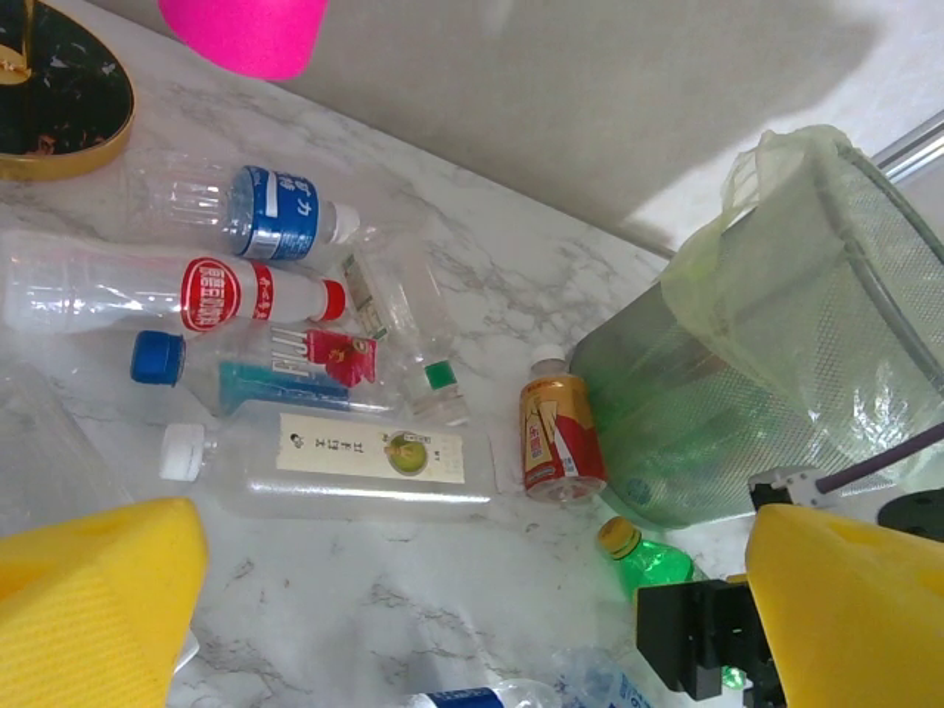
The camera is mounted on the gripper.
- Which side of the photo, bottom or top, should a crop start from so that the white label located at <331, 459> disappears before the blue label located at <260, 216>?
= bottom
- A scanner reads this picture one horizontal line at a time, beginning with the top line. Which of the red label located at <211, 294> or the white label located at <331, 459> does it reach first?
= the red label
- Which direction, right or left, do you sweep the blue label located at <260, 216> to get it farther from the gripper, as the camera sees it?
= left
